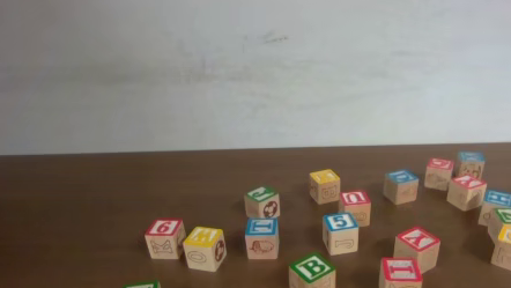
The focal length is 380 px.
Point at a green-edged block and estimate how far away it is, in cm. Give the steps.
Location: (311, 266)
Endpoints: (298, 275), (325, 260)
Size in the image = √((325 − 298)² + (275 − 260)²) = 31 px
True size ≈ 2.8 cm
Depth = focal length × true size / size in the image = 380 × 2.8 / 31 = 34.3 cm
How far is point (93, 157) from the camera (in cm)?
61.8
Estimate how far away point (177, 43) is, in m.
0.541
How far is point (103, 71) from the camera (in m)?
0.561
